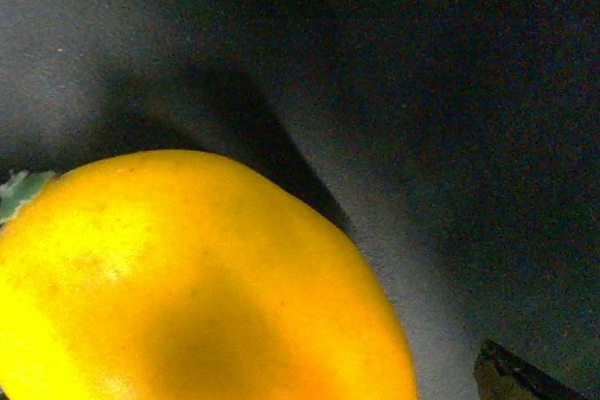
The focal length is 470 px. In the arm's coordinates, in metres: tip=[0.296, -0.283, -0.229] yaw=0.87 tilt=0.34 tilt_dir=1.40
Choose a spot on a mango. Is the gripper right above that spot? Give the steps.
Mango: at (208, 360)
Where the gripper would land: (270, 352)
Error right in the image ≈ -0.019 m
Error up in the image ≈ 0.018 m
Image right, in the arm's axes = (cos(yaw), sin(yaw)) = (cos(0.87), sin(0.87)) = (0.645, 0.764)
Image up, in the arm's axes = (-sin(yaw), cos(yaw)) = (-0.764, 0.645)
Move = error right * image right + error up * image up = -0.019 * (0.645, 0.764) + 0.018 * (-0.764, 0.645) = (-0.026, -0.003) m
Target = tip + move = (0.296, -0.283) + (-0.026, -0.003) = (0.270, -0.286) m
Length of the move = sqrt((-0.026)^2 + (-0.003)^2) = 0.026 m
Lined up (within 0.02 m)? 0.026 >= 0.02, so no
